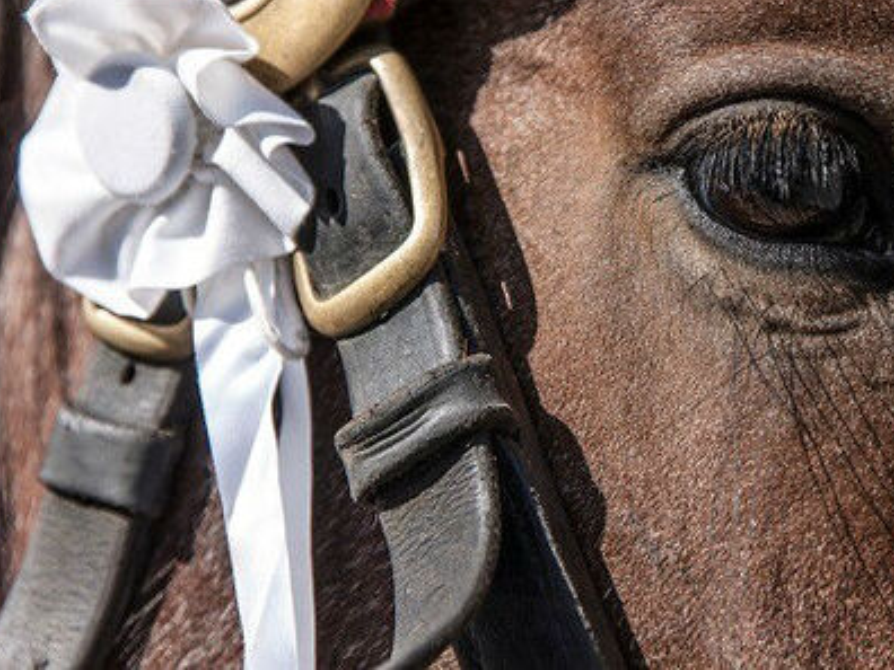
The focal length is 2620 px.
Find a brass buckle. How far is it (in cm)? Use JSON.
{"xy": [425, 215], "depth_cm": 50.8}
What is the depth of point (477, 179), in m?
0.53
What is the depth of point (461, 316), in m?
0.51
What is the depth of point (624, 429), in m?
0.51
